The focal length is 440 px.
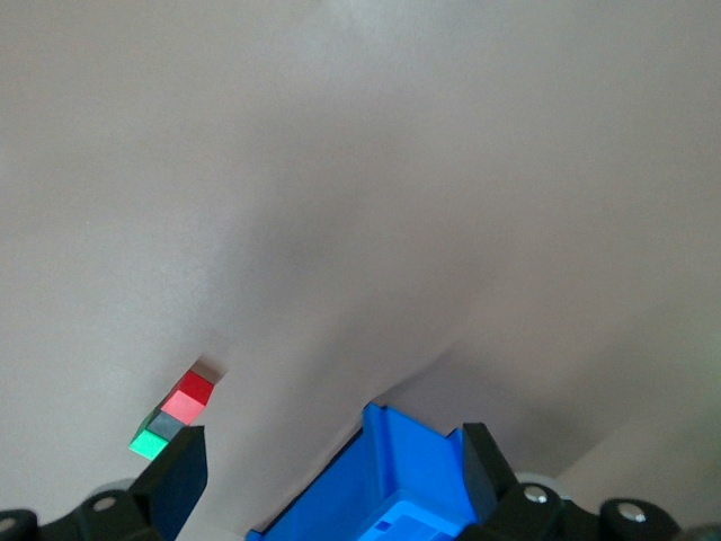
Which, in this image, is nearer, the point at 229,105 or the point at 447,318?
the point at 229,105

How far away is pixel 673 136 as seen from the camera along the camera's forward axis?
1.333 ft

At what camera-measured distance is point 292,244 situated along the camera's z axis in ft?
1.420

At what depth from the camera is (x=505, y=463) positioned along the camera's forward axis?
0.394 feet

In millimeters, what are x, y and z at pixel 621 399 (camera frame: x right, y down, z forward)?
(323, 159, 541)

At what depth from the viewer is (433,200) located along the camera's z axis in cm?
42.1

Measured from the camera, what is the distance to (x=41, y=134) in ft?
1.240

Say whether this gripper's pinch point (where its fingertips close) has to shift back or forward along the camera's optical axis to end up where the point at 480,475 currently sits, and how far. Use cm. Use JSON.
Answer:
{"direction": "back", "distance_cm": 4.0}

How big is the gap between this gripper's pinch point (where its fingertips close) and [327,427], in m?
0.395

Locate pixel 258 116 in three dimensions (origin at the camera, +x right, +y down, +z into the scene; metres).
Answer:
(-0.092, -0.137, 0.381)

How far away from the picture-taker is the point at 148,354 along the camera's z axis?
1.568 feet

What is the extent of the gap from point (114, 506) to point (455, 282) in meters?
0.392

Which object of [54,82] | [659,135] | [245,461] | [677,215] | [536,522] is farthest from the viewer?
[245,461]

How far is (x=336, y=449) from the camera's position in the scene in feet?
1.806

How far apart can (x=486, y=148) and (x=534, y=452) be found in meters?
0.407

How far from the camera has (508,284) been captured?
1.522 ft

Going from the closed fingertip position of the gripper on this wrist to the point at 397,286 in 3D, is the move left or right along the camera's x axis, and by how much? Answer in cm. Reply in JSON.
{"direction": "right", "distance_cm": 4.6}

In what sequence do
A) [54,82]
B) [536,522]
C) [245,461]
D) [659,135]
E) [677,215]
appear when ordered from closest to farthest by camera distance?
[536,522] → [54,82] → [659,135] → [677,215] → [245,461]

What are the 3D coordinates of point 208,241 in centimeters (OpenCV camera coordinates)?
(-15.1, -3.0, 42.7)

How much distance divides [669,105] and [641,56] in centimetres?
5.5

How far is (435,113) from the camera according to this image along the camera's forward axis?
1.273ft

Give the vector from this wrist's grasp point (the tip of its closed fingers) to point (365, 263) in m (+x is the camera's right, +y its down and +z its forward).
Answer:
(0.013, -0.069, 0.281)

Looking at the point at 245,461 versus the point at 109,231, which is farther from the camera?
the point at 245,461

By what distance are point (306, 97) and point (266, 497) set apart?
504 mm

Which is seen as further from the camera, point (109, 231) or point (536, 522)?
point (109, 231)

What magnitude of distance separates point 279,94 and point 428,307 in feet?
0.843

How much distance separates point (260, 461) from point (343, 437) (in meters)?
0.111
